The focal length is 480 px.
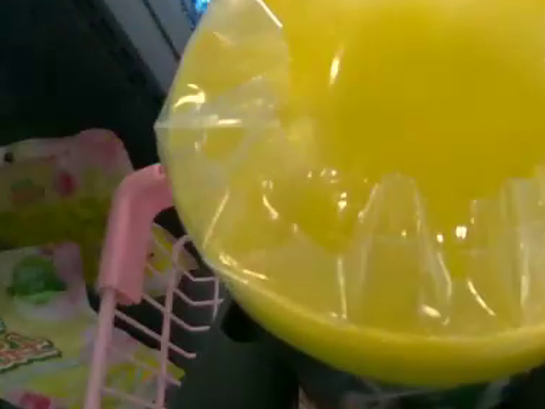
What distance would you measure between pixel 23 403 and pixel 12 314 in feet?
0.388

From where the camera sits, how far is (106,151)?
388mm

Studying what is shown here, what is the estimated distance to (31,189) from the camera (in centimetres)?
40.7

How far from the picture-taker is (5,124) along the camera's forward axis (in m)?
0.388

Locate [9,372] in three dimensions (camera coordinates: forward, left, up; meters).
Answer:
(0.386, 0.197, -0.128)

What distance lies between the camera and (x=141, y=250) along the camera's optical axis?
0.997 feet

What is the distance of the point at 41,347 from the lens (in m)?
0.360

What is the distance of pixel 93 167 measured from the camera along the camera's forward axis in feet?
1.295

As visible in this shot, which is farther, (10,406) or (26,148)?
(10,406)

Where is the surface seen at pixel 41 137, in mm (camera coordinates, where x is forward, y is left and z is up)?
(403, 179, 52)

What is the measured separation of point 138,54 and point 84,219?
0.140 m

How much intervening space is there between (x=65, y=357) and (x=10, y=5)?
24.2cm

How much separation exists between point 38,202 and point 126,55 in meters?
0.138

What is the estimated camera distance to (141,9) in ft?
1.282

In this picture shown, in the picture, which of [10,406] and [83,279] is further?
[10,406]

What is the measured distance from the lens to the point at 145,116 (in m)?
0.429
